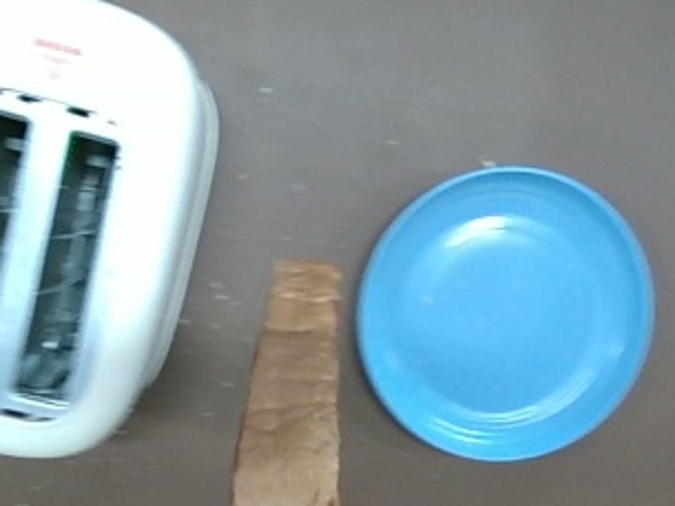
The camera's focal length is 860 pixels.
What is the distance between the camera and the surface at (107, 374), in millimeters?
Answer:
403 mm
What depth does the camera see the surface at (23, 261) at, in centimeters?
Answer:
39.8 cm
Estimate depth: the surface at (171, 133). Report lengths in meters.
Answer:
0.403 m
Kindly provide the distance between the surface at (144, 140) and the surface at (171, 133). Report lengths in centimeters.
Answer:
1.3 cm
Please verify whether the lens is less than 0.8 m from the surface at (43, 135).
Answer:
yes
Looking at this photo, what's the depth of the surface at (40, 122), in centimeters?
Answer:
39.7 cm
